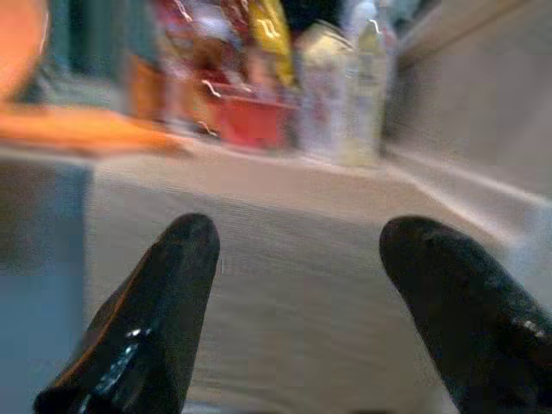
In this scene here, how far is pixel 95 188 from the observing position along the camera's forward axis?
0.822 feet

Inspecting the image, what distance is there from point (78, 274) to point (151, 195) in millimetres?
96

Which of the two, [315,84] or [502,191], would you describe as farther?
[315,84]

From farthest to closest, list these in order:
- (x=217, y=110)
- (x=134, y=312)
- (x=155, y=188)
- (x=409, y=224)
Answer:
(x=217, y=110), (x=155, y=188), (x=409, y=224), (x=134, y=312)

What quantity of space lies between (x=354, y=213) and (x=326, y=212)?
0.023 metres

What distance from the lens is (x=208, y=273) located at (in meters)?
0.094

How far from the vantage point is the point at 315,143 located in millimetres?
597

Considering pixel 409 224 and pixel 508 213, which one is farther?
pixel 508 213

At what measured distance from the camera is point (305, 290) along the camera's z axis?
0.843ft

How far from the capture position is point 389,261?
0.102 metres

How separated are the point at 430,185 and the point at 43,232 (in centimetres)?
37.7

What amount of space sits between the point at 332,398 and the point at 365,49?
1.557 feet

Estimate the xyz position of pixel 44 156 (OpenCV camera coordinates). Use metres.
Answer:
(-0.180, -0.036, 0.270)

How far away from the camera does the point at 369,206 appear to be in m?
0.280

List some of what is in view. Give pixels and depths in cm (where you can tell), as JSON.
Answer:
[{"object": "red container", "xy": [251, 116]}, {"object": "beige counter", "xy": [285, 224], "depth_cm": 24.4}]

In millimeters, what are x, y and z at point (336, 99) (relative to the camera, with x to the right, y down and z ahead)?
(94, -160, 541)

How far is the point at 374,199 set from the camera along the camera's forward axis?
30.7cm

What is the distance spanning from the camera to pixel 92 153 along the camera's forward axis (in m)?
0.311
